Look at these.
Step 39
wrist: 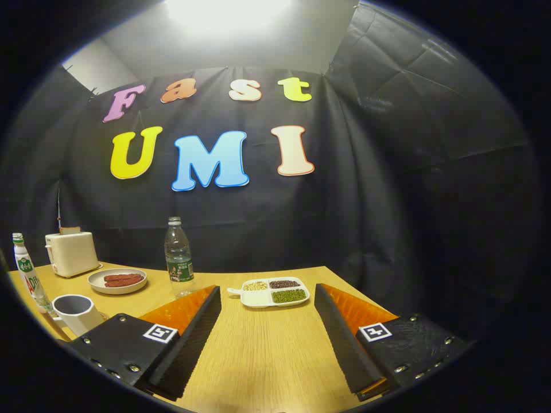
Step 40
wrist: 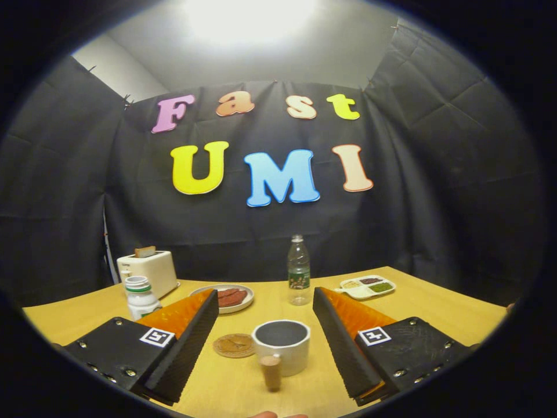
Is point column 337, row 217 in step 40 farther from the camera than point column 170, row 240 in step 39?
Yes.
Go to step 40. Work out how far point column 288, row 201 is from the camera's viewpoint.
90.1cm.
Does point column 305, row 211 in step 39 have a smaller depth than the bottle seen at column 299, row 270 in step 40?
No.
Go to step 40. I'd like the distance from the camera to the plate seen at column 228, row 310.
41.8cm.
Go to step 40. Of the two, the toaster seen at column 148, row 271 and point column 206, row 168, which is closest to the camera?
The toaster seen at column 148, row 271.
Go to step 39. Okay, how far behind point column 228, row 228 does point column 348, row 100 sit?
12.6cm.
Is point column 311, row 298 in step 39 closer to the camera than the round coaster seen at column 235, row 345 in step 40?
No.
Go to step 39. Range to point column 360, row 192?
81.9cm.
